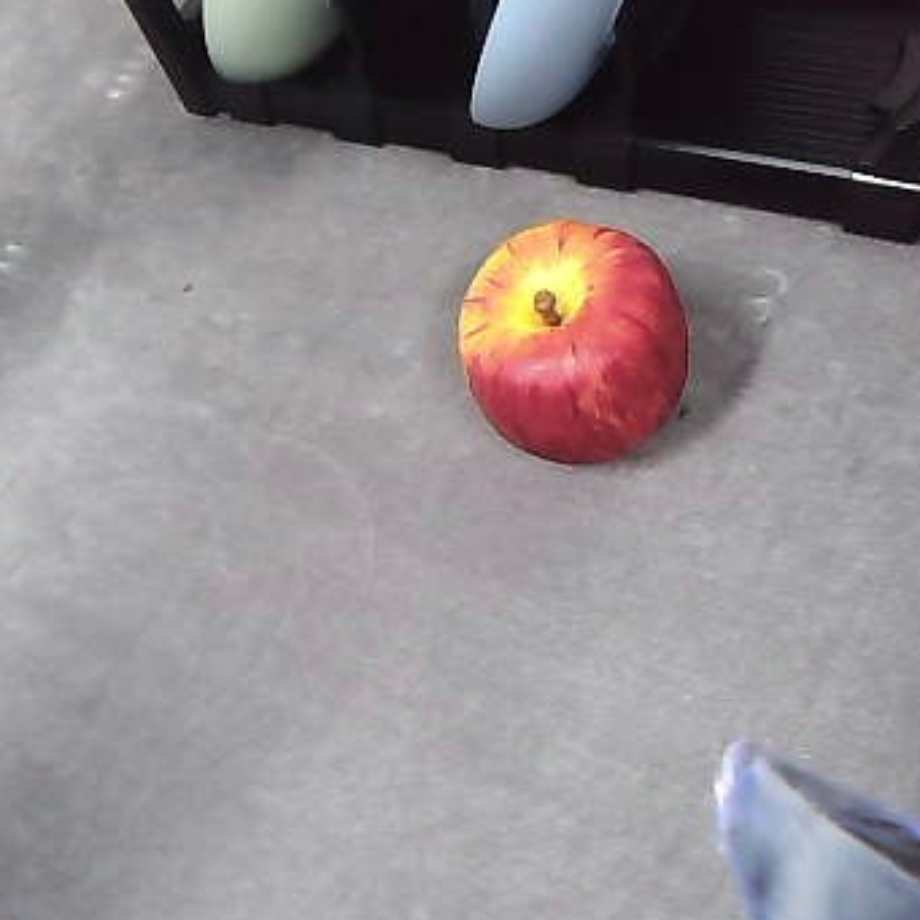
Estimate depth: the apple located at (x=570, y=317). 36.3 centimeters
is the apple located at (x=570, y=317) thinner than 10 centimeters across yes
